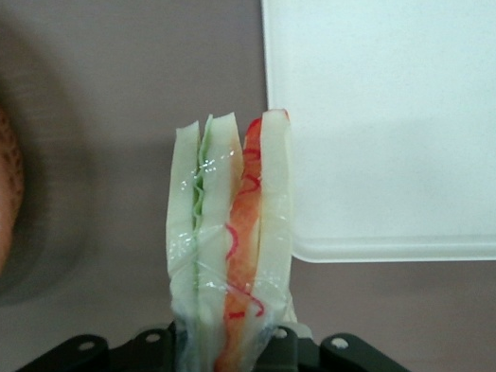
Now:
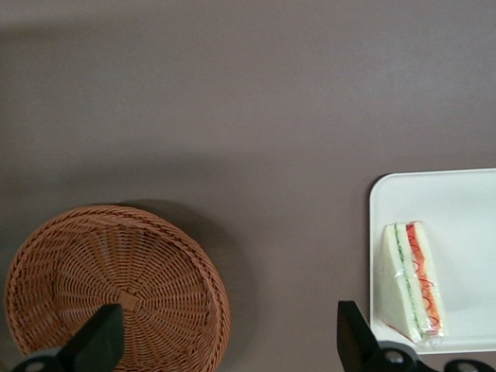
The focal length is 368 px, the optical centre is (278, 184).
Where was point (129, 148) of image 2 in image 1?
out of view
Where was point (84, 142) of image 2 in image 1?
out of view
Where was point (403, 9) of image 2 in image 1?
out of view
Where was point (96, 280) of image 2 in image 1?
out of view
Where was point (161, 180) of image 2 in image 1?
out of view
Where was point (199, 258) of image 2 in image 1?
out of view
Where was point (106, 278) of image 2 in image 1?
out of view
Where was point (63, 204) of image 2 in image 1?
out of view
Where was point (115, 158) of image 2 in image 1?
out of view
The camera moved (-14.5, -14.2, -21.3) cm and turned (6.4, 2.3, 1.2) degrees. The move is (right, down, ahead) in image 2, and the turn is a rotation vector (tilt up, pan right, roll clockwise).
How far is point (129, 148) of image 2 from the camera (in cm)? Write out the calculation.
In image 1: out of view, so can't triangulate
Depth ≈ 48.2 cm
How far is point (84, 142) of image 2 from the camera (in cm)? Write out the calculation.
In image 1: out of view, so can't triangulate
Depth ≈ 48.3 cm
